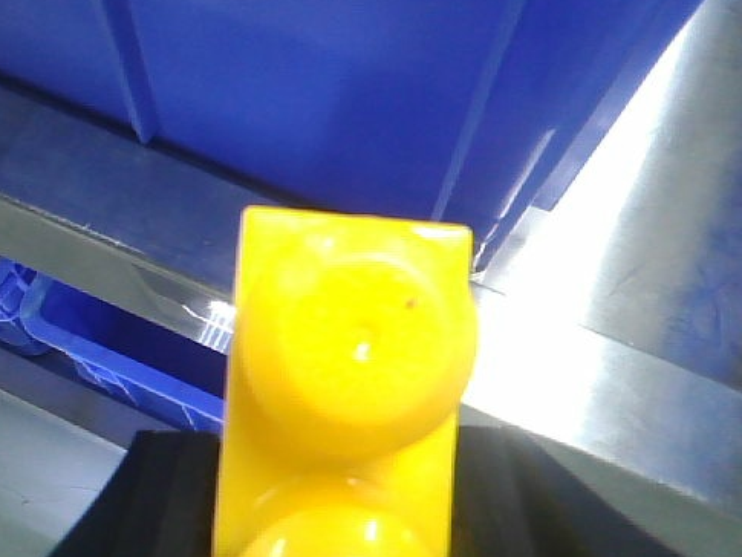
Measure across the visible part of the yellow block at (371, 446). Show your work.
Physical size: about 3.0 cm
Opposite edges: (222, 439), (454, 451)
Size in pixels = sqrt((454 - 222)^2 + (451 - 439)^2) = 232 px
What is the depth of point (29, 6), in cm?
23.0
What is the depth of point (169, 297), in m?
0.261
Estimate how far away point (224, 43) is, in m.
0.206
